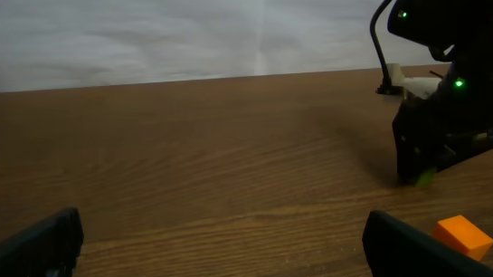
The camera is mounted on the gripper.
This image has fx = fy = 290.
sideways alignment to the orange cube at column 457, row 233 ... 7.0 inches right
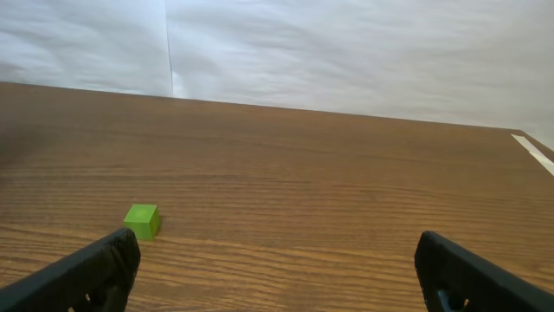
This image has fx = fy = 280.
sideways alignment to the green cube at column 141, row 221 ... 5.7 inches left
